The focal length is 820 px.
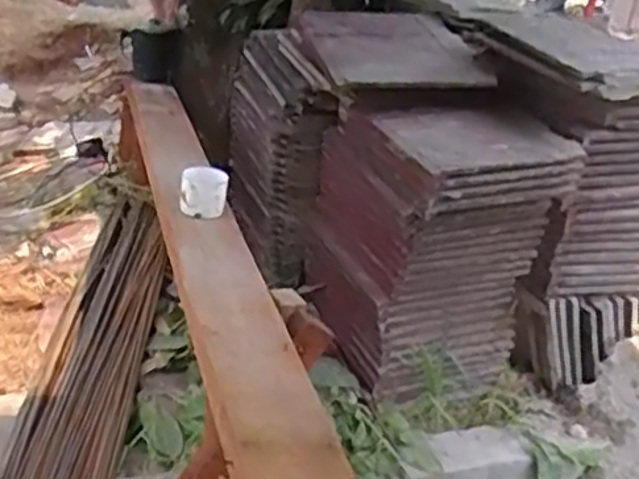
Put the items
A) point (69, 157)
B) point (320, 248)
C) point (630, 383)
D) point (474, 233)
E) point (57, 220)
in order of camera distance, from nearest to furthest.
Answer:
point (474, 233) < point (630, 383) < point (320, 248) < point (57, 220) < point (69, 157)

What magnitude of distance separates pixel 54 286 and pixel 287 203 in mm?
618

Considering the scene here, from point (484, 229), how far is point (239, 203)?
75.1 centimetres

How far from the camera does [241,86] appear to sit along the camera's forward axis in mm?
2131

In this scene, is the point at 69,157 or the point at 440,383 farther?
the point at 69,157

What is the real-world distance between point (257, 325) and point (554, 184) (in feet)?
2.42

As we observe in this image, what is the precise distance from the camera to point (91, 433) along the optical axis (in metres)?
1.46

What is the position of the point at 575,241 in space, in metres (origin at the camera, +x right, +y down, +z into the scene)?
(0.521, 0.004, 1.710)

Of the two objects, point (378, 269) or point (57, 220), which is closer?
point (378, 269)

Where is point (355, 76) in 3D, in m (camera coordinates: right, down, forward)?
(0.069, -0.318, 1.607)

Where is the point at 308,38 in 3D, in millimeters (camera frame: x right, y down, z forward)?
(-23, -428, 1745)

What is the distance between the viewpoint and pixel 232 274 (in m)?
1.23

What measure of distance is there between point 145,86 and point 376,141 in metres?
0.72

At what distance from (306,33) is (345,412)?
80.3 cm

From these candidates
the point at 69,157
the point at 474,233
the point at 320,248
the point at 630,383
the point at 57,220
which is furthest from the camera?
the point at 69,157

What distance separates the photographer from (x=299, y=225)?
80.37 inches

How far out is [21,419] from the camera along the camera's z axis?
4.848ft

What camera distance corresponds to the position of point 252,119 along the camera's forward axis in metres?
2.13

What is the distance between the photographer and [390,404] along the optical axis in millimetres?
1678

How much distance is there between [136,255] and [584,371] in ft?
3.68

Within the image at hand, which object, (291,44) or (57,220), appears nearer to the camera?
(291,44)

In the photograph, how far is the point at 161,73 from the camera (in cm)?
230.5

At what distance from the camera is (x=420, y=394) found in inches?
66.38
